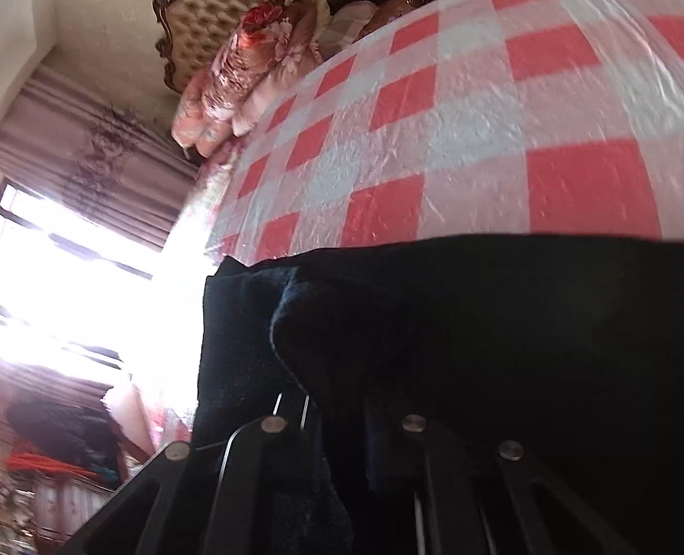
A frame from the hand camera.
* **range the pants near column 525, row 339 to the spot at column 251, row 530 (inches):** 4.0
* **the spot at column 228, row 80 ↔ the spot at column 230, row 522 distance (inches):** 53.0
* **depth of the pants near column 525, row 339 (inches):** 3.8
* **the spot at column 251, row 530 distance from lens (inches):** 1.6
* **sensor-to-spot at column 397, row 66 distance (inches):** 9.3
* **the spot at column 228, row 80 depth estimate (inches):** 39.9
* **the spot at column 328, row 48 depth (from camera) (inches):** 38.2
